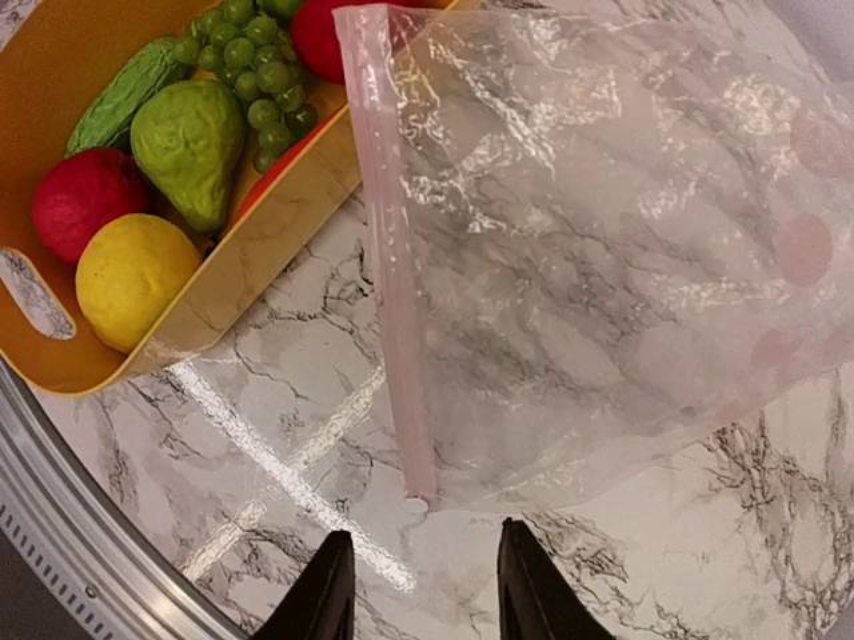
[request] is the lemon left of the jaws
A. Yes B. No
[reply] A.
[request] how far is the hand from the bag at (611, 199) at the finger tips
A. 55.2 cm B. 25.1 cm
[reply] B.
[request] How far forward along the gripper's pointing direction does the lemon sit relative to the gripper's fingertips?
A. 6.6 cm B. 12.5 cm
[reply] B.
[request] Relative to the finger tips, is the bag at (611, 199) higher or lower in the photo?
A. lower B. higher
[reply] B.
